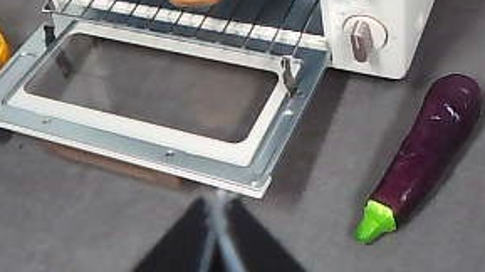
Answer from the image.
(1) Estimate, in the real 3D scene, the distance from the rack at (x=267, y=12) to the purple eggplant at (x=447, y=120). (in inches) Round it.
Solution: Close to 7 in.
